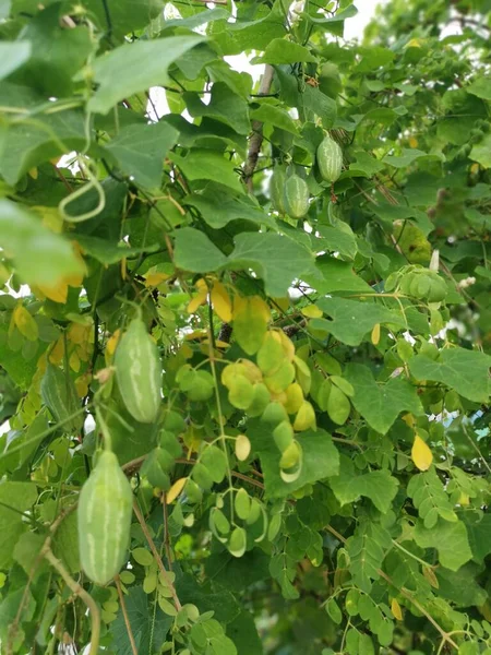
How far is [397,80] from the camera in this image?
1.36 m

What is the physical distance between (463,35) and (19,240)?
1497 mm

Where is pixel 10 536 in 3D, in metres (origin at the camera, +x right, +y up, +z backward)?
(-0.21, -0.19, -0.64)

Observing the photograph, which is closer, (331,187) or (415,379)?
(415,379)

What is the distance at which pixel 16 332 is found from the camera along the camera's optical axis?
702 millimetres

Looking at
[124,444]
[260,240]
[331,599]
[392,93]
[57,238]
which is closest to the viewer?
[57,238]

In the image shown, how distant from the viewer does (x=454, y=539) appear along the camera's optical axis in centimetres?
72

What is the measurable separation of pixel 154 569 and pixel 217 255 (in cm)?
38

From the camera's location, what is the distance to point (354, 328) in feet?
2.04

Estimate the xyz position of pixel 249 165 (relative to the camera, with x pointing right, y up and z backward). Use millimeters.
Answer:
(5, 214, -925)

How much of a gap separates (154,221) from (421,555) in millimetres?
487

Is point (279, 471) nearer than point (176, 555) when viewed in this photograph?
Yes

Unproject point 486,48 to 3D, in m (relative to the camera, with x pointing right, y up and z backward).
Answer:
(0.55, 0.64, -1.60)

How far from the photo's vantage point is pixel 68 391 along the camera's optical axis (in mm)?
692

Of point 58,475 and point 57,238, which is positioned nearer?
point 57,238

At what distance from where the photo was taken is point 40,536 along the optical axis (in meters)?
0.61

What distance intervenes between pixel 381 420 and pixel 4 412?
0.83 metres

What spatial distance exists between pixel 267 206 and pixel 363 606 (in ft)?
1.69

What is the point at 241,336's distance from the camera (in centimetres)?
57

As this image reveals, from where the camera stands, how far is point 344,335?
607 millimetres

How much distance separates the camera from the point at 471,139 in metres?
1.29

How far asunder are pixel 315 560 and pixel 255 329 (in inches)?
12.8

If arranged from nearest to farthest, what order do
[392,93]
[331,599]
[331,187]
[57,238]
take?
1. [57,238]
2. [331,599]
3. [331,187]
4. [392,93]
